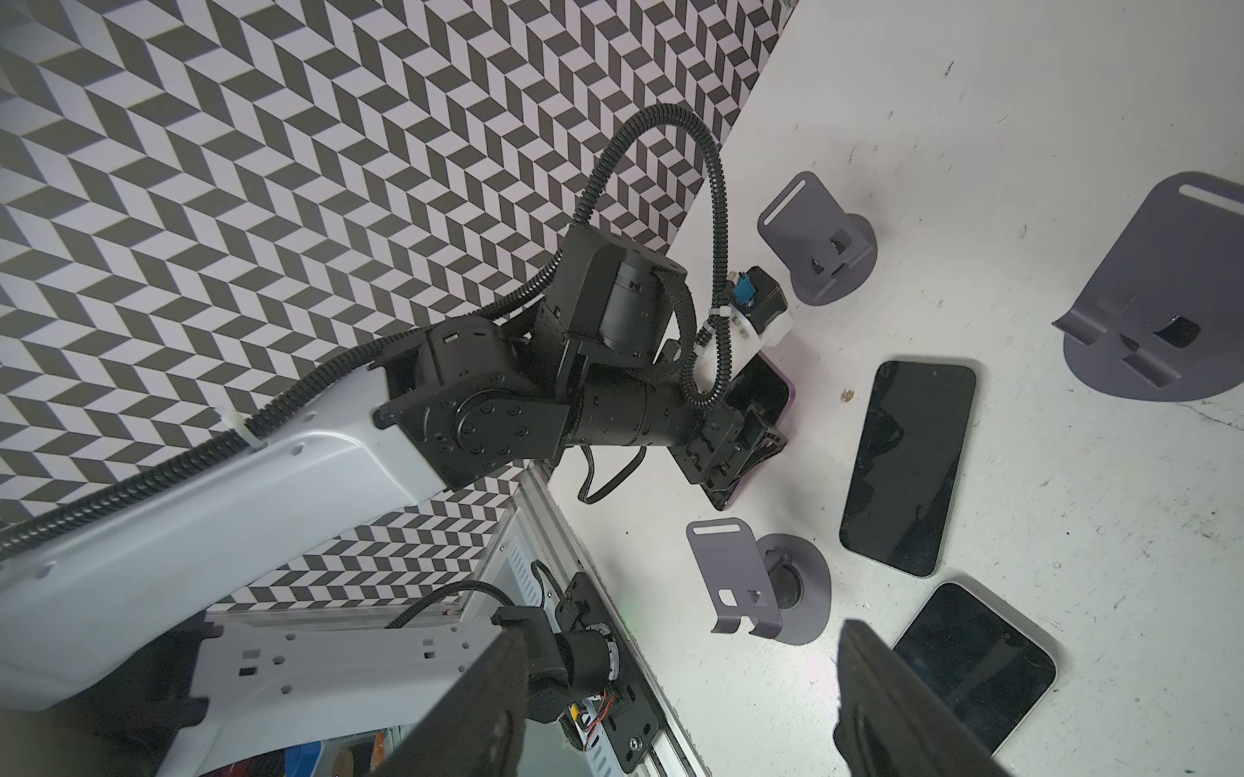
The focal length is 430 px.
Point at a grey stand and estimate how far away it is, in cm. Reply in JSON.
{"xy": [766, 578], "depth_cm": 30.6}
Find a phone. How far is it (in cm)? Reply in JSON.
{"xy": [896, 511], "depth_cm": 32.7}
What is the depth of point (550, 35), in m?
0.465
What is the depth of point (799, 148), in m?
0.476
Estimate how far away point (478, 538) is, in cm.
71.6
